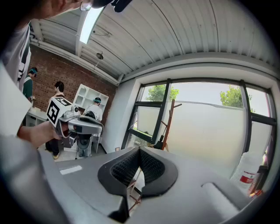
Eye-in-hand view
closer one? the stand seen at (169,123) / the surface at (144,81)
The stand seen at (169,123).
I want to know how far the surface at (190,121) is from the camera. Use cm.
Approx. 107.5 cm.
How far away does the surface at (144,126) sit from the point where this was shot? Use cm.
Approx. 185.8 cm.
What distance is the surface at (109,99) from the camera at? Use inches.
Approx. 98.3 in.
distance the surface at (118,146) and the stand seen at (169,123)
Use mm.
Approx. 1720 mm.
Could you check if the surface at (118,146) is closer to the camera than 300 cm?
Yep.
